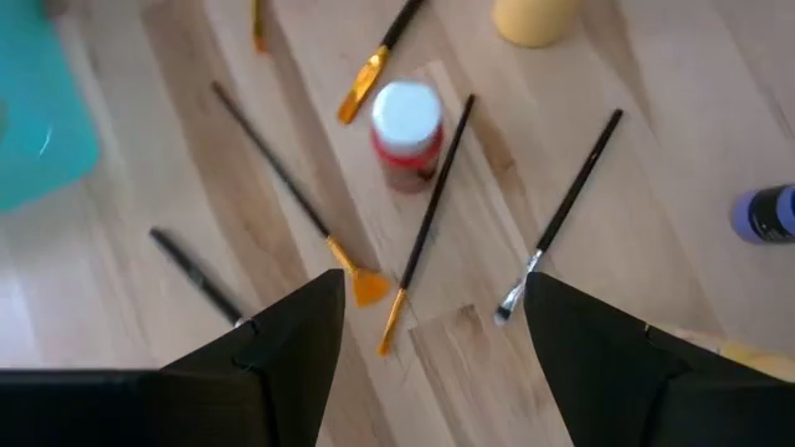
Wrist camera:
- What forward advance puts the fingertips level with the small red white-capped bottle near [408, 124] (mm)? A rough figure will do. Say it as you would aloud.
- Sixty-eight millimetres.
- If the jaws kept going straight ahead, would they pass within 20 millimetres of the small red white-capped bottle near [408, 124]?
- No.
